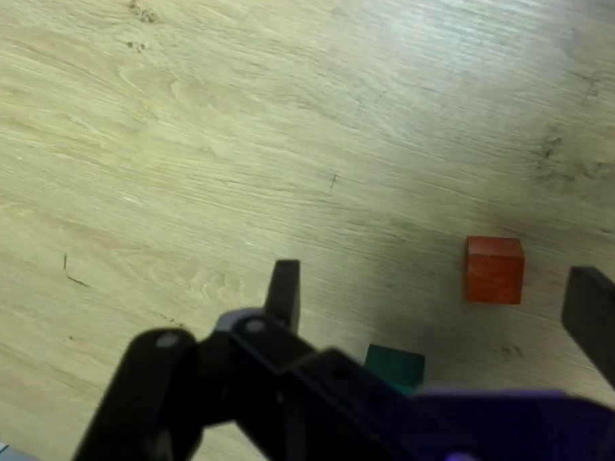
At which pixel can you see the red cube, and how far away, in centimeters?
(494, 271), 34.7 centimeters

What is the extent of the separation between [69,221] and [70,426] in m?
0.250

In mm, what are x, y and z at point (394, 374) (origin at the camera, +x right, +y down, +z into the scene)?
(71, 117, 398)

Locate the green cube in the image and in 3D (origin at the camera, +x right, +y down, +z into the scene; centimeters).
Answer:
(397, 365), at (7.5, 11.3, 41.0)

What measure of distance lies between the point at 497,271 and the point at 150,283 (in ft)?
1.035

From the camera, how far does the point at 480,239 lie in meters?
0.375

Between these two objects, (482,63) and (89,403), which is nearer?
(482,63)

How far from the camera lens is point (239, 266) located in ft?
1.469

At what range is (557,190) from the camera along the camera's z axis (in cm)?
35.7

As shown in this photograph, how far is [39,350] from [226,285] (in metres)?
0.247

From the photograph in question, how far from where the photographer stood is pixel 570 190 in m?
0.355

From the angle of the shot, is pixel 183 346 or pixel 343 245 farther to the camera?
pixel 343 245

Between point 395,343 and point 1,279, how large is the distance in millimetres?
412

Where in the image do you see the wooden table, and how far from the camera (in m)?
(97, 160), 0.456 m

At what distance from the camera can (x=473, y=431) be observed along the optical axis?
0.083 meters

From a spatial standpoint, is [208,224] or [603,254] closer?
[603,254]

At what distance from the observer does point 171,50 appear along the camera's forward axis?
1.332 feet

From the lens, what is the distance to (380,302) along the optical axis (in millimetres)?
421

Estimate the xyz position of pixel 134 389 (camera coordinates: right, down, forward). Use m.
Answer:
(-0.033, 0.030, 0.095)

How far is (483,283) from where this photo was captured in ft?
1.150
